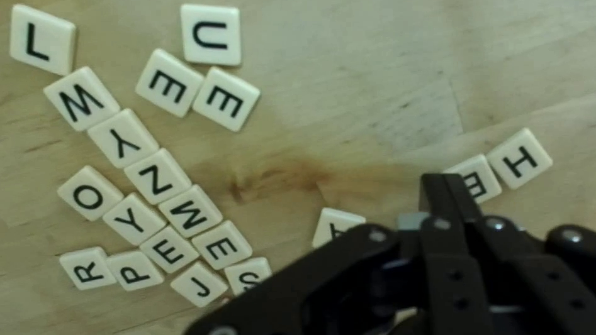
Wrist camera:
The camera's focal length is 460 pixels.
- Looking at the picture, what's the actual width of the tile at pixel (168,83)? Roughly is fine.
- approx. 19 mm
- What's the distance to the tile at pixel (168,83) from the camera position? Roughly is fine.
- approx. 161 mm
